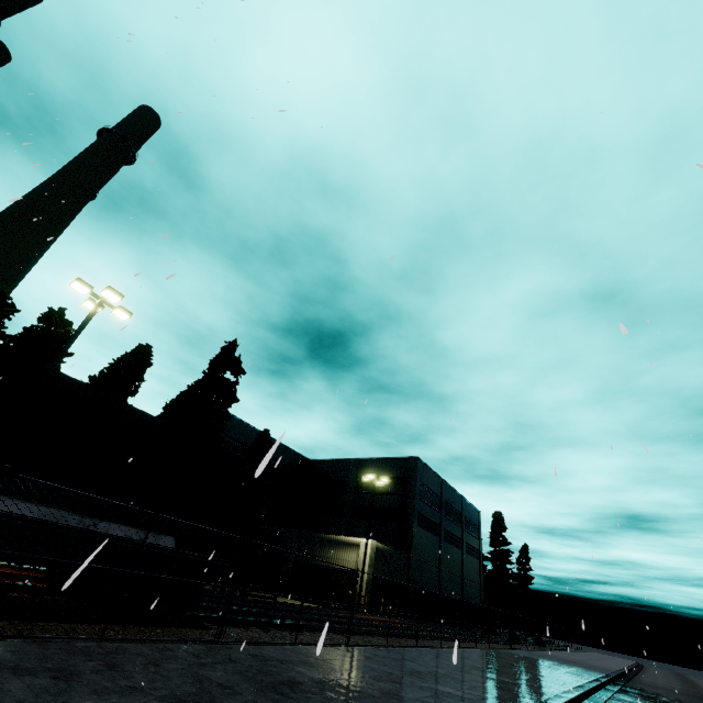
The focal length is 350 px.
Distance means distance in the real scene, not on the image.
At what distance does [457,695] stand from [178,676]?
5.69 m

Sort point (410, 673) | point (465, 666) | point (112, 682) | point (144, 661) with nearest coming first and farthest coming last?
point (112, 682), point (144, 661), point (410, 673), point (465, 666)

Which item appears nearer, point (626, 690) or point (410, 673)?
point (410, 673)

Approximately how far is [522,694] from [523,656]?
15.0m

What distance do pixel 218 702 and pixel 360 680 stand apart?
374 centimetres

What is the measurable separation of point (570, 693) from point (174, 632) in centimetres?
1121

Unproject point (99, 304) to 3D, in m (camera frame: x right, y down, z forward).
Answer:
(-10.81, -2.00, 15.07)

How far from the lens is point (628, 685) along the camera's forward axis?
18750 mm

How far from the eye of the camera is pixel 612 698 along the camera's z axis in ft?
43.8

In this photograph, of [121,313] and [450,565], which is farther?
[450,565]

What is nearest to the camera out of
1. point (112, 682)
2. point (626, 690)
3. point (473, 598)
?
point (112, 682)

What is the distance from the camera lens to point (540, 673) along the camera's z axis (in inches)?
534

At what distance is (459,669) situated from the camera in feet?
34.7

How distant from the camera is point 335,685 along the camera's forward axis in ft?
19.9

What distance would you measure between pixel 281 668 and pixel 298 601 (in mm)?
27609

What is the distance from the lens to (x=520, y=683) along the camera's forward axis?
10273 mm

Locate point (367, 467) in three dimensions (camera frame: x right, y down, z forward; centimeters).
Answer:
(196, 1429, 4334)

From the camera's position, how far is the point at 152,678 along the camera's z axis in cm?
464

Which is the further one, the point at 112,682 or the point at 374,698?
the point at 374,698

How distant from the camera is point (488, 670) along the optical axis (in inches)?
455

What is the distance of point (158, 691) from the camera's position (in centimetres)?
425

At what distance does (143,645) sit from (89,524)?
2579 mm

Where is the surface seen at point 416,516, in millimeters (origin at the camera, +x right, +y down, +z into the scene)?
(6961, 17607, 37438)
